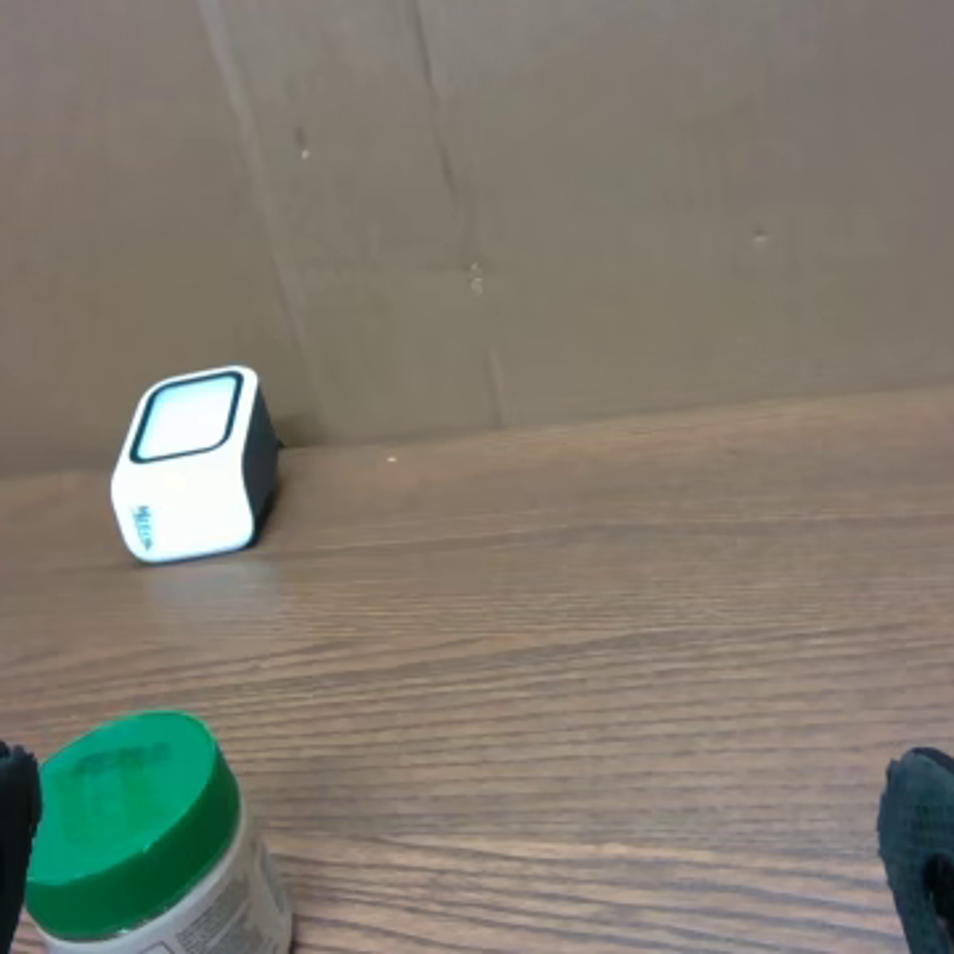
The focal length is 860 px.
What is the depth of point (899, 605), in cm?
38.9
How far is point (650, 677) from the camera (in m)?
0.380
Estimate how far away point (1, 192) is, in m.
0.676
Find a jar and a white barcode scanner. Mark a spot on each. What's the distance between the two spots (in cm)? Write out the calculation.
Jar: at (155, 883), depth ≈ 23.5 cm
White barcode scanner: at (197, 462), depth ≈ 55.2 cm
Gap in the image plane ≈ 15.0 cm
Depth gap = 55.2 − 23.5 = 31.7 cm
Total distance = √(gap in the image plane² + depth gap²) = √(15.0² + 31.7²) = 35.1 cm
